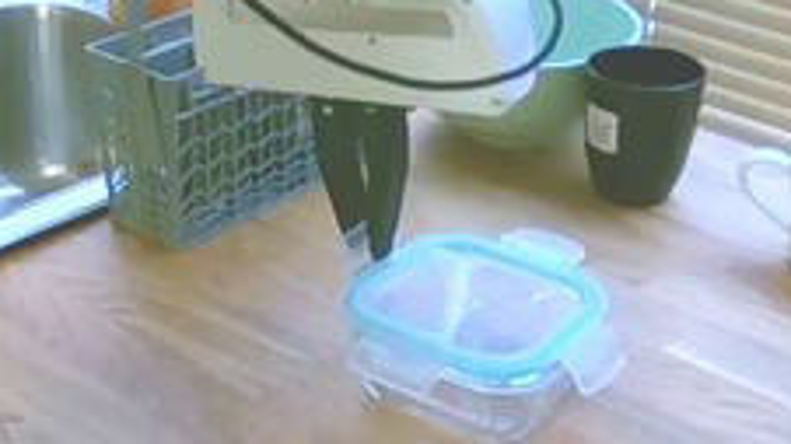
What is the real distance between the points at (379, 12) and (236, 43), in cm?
9.9
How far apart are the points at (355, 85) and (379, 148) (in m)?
0.04
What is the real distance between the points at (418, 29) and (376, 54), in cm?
3.0
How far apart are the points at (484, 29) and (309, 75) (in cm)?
11.7
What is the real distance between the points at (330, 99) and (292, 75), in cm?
2.5
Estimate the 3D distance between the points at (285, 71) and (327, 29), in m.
0.04
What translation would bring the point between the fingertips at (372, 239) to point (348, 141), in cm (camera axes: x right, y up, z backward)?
-1.4, 5.4, 3.3
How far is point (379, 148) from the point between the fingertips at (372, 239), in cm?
6.6
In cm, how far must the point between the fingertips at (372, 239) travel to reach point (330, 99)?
8.9
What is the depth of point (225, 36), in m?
0.76
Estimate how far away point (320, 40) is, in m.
0.73
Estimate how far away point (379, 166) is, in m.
0.75
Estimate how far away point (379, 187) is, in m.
0.75
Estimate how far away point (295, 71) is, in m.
0.74
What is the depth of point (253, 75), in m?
0.76
